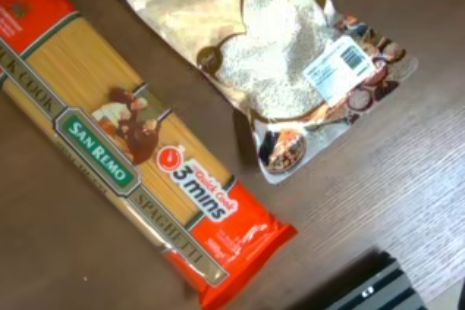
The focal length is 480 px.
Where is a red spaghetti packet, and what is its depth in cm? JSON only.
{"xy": [18, 27], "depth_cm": 35.7}
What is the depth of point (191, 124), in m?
0.40
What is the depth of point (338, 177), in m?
0.42
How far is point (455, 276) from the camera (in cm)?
42.6
